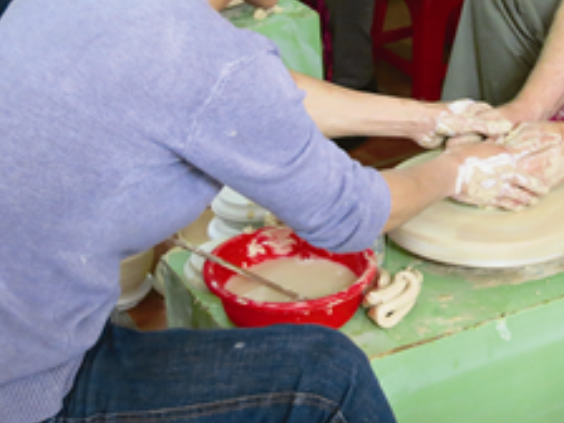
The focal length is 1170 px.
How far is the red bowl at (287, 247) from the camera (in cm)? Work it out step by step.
Edges: (202, 269), (378, 273)
Real span ≈ 27.8 cm
Span in the image = √((378 − 202)² + (273 − 269)²) = 176 px
Depth = focal length × real span ÷ span in the image = 1170 × 27.8 ÷ 176 = 184.8 cm
